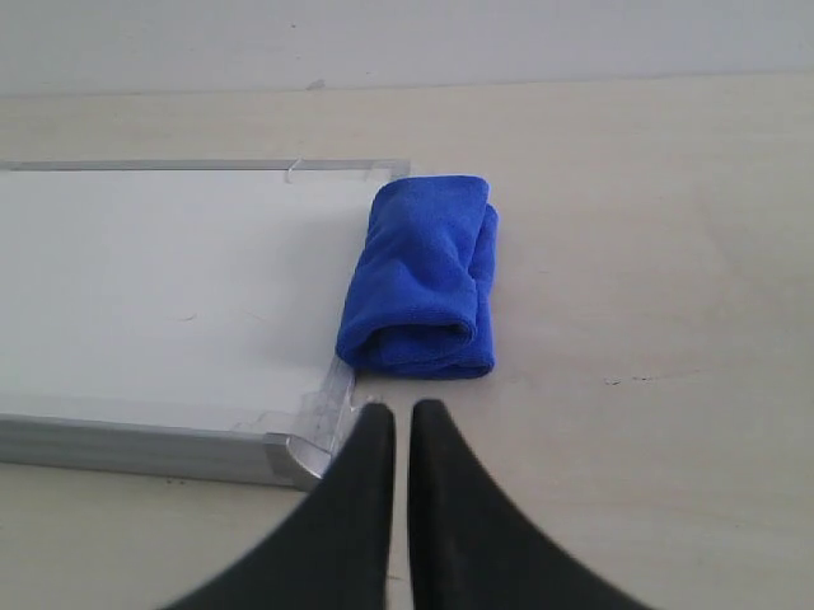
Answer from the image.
- How far off is the blue cloth from whoever took this picture? Tell me briefly.
- From the viewpoint of this photo, the blue cloth is 323 mm away.
- How wide must the gripper open to fit around the blue cloth? Tell me briefly.
- From the image, the width of the blue cloth is estimated at 85 mm.
